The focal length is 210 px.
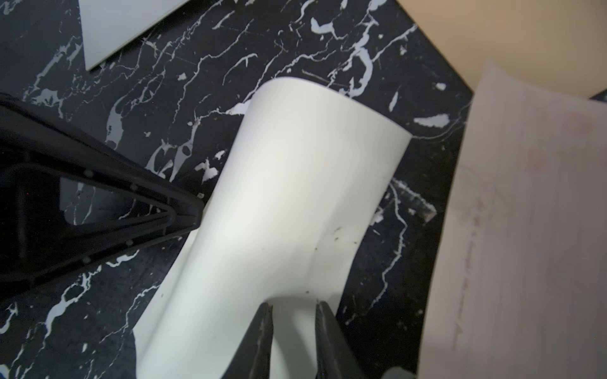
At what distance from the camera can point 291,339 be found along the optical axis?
92 millimetres

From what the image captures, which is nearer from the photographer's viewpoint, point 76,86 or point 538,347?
point 538,347

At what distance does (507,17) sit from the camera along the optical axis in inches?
4.07

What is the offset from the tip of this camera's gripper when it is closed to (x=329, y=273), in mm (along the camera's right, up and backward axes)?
(15, 16, 0)

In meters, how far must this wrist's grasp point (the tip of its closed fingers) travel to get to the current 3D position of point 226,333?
0.03

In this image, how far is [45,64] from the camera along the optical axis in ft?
0.58

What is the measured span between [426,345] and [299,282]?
5.7 cm

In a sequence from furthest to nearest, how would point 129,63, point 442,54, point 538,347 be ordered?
point 129,63, point 442,54, point 538,347

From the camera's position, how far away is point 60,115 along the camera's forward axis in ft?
0.53

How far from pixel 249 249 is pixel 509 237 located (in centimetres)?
11.0

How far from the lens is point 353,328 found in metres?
0.09

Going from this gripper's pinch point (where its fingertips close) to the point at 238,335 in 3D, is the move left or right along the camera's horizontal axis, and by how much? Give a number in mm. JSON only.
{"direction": "left", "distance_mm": 26}

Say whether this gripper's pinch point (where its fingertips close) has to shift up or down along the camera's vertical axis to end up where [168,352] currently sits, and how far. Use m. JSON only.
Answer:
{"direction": "down", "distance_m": 0.021}

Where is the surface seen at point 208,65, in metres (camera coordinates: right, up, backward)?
(-0.056, 0.077, -0.139)

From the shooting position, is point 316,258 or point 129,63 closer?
point 316,258

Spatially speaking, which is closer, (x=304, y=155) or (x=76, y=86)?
(x=304, y=155)

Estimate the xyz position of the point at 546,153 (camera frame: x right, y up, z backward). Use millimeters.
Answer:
(108, 15, -90)

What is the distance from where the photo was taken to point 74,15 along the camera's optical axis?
0.18 m

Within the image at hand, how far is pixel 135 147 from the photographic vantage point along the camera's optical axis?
139 mm

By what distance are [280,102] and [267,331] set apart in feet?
0.30

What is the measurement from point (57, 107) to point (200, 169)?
14.2cm

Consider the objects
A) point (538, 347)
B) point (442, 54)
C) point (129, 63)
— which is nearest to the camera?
point (538, 347)

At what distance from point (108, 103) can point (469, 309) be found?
0.24m

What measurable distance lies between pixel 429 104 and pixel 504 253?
6.9 cm

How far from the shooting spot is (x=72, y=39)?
0.576 ft

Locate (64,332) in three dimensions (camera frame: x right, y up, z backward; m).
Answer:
(-0.136, -0.078, -0.125)

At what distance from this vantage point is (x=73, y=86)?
0.16 m
